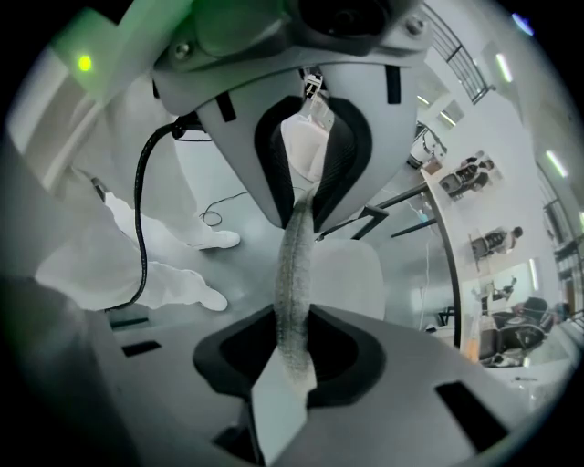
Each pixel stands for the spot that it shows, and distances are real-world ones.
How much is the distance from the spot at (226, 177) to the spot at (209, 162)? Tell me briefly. Estimated: 10.8 in.
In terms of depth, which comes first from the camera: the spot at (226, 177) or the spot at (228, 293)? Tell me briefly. The spot at (228, 293), by the look of it.
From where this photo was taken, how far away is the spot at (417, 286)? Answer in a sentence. It's about 49.3 in away.
